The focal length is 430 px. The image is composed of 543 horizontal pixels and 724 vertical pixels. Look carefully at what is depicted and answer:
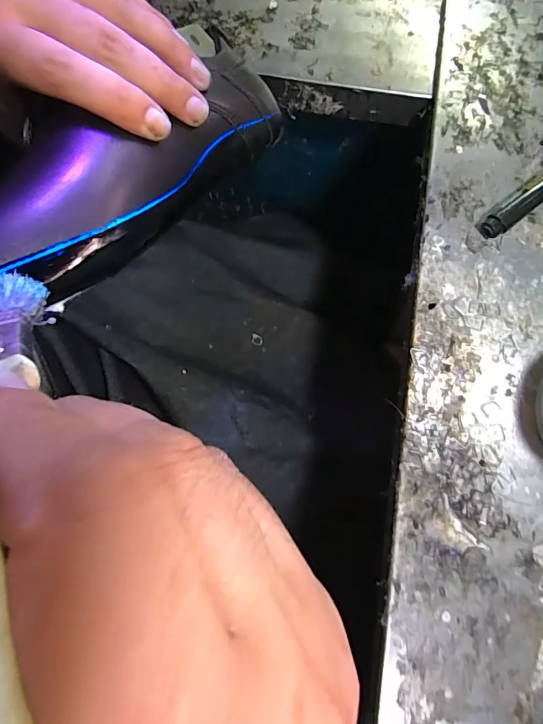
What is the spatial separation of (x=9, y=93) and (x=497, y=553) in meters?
0.376

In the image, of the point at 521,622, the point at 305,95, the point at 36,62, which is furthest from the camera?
the point at 305,95

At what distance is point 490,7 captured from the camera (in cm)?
29.6

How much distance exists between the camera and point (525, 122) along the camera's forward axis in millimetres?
294

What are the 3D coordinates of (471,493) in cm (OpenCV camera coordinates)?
(13.0, 7.8, 29.4)

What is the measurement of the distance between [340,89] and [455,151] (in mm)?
106

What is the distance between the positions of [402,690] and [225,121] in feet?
1.154

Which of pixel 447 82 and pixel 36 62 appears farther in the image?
pixel 447 82

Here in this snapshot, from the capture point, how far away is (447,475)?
11.58 inches

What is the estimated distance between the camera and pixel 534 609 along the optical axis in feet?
0.957

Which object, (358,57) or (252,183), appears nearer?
(358,57)

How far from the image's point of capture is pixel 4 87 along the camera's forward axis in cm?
18.4

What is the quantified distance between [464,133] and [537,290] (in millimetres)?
130

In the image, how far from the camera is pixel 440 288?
0.972 ft

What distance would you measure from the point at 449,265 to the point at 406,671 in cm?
25.5

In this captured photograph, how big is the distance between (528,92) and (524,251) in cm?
13.1

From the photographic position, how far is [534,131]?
294 mm

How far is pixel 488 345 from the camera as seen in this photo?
295mm

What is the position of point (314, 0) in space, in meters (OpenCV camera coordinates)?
(0.037, -0.305, 0.309)

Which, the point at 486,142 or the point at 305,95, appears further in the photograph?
the point at 305,95

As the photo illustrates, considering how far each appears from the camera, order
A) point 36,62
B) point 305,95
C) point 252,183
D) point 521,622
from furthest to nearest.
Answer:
point 252,183, point 305,95, point 521,622, point 36,62

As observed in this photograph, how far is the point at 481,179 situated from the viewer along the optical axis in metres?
0.295

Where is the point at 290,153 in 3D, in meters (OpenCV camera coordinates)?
(0.026, -0.284, 0.531)
